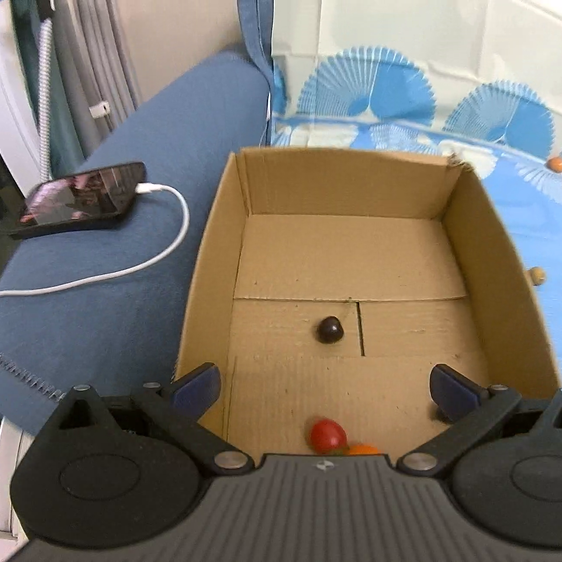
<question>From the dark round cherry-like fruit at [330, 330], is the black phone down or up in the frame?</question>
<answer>up</answer>
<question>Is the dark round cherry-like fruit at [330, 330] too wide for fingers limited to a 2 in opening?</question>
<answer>no</answer>
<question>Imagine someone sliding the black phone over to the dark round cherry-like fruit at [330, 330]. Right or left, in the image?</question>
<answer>right</answer>
